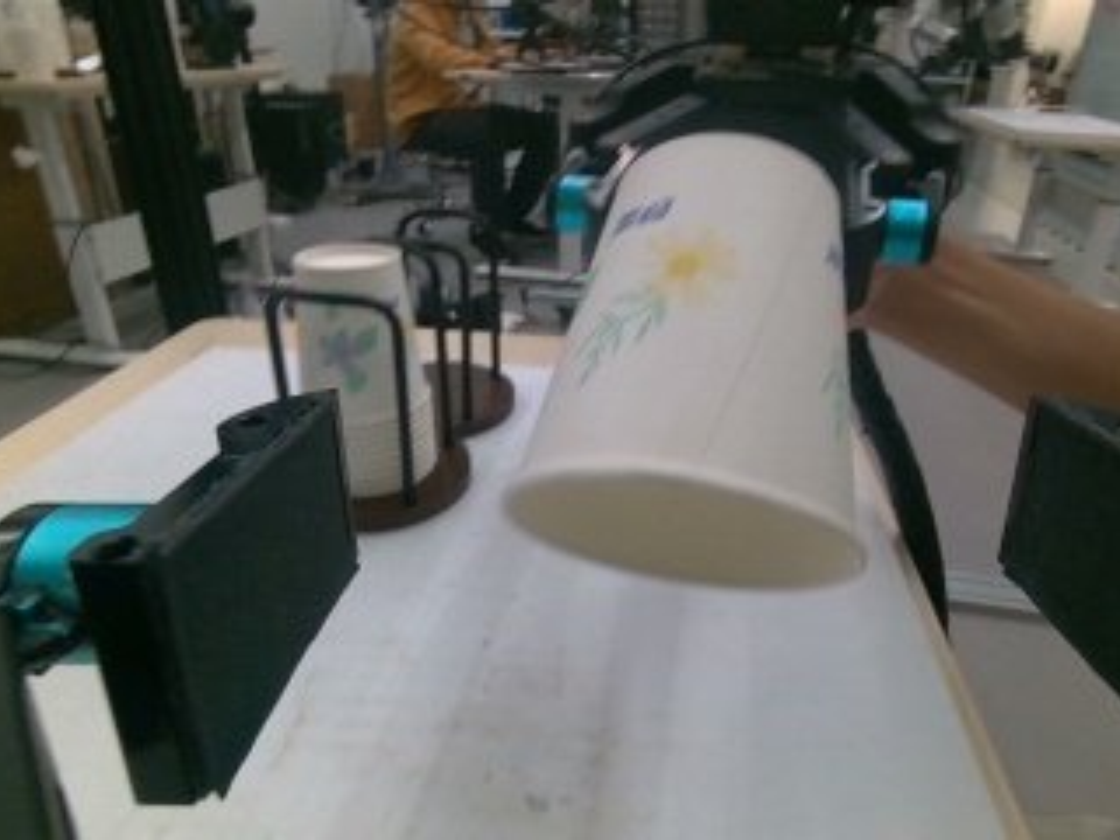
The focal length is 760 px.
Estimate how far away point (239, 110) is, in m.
2.448
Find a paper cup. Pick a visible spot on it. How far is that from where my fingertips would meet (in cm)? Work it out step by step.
Where the fingertips would meet: pixel (673, 470), depth ≈ 11.4 cm
Paper cup: pixel (684, 481), depth ≈ 11.6 cm
Forward = object depth − fingertip depth = 11.6 − 11.4 = 0.2 cm
Right of the fingertips ≈ 0.2 cm
Down from the fingertips ≈ 0.2 cm
Distance = √(forward² + right² + down²) = √(0.2² + 0.2² + 0.2²) = 0.3 cm
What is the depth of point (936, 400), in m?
2.122
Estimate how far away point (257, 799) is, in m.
0.263
